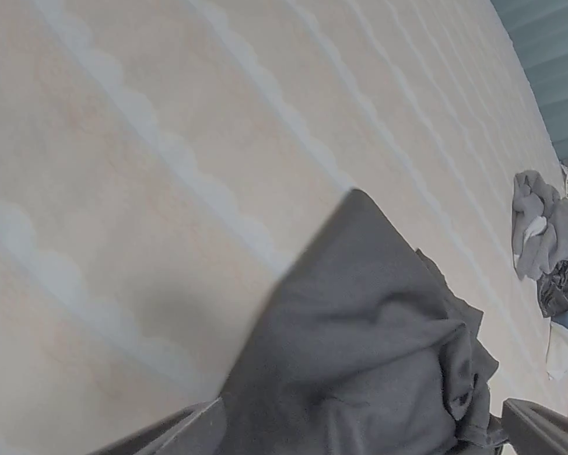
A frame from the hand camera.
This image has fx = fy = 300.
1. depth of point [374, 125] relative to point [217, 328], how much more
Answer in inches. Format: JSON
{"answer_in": 3.7}
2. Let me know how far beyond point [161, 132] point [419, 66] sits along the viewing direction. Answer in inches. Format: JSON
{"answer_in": 6.1}
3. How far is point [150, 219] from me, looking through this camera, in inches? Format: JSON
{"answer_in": 5.5}
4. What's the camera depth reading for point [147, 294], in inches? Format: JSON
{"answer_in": 5.2}
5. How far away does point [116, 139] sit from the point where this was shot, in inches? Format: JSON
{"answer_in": 5.4}
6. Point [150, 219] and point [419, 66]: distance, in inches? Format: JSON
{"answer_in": 12.7}
